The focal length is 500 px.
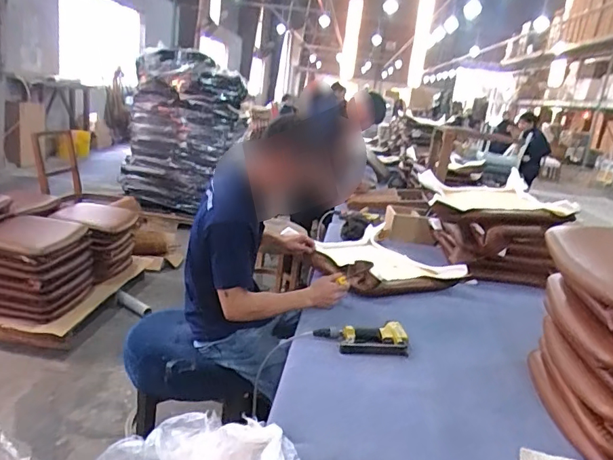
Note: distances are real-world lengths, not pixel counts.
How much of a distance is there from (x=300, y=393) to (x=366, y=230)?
110.3 cm

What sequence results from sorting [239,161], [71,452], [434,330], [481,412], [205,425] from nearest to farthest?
[481,412], [205,425], [434,330], [239,161], [71,452]

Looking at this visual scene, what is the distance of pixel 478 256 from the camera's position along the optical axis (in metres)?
1.85

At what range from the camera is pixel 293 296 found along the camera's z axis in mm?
1478

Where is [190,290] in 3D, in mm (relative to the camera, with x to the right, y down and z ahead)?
(-365, 188, 1560)

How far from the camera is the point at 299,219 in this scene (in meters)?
2.84

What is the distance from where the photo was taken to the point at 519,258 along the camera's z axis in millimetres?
1797

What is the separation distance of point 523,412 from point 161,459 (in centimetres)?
84.0

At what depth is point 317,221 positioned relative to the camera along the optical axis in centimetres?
283.5

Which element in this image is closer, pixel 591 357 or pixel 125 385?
pixel 591 357

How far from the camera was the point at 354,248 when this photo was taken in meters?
2.07

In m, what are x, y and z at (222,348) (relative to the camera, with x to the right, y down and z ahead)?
(-0.262, 0.367, 1.540)

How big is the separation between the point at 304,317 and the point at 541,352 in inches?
25.86

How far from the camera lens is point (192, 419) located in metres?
1.23

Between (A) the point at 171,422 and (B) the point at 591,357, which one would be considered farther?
(A) the point at 171,422

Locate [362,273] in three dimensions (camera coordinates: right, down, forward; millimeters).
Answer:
(184, 144, 1635)

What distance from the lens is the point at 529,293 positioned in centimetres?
169.0

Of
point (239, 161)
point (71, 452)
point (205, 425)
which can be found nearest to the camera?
point (205, 425)

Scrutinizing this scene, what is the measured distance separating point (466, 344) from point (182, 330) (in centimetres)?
96.2

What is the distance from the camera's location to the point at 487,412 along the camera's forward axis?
1069mm

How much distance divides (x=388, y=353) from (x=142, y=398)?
109.9 cm

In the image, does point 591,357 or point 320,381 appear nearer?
point 591,357

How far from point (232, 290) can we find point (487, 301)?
859 millimetres
